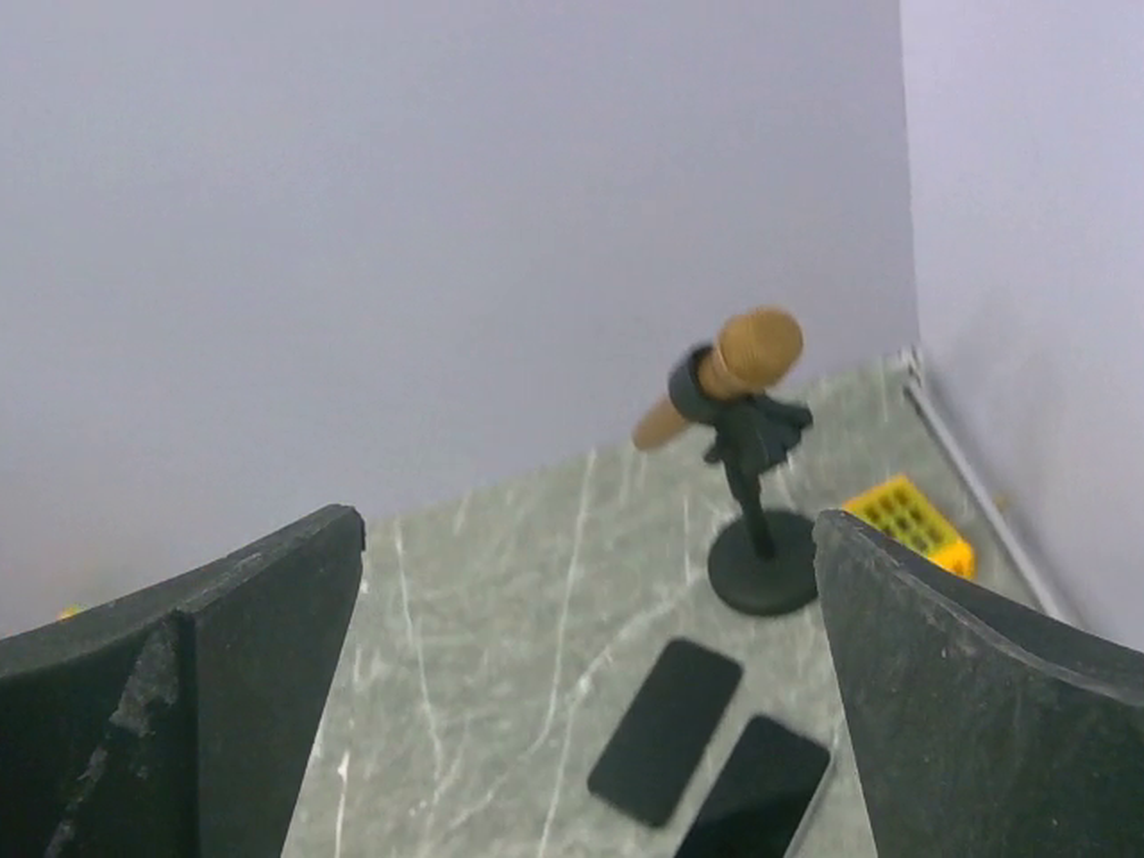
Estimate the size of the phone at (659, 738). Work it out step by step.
Real span ≈ 14.2 cm
Edge pixels: (622, 810), (707, 649)
Span in pixels = √((707 - 622)² + (810 - 649)²) = 182 px
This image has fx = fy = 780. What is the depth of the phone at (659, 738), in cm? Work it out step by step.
Depth = focal length · real span / span in pixels = 780 · 14.2 / 182 = 60.9 cm
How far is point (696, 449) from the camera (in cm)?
81.9
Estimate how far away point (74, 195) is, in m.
0.612
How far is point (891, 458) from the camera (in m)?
0.735
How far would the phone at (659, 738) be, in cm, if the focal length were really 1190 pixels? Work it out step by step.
Depth = focal length · real span / span in pixels = 1190 · 14.2 / 182 = 92.8 cm
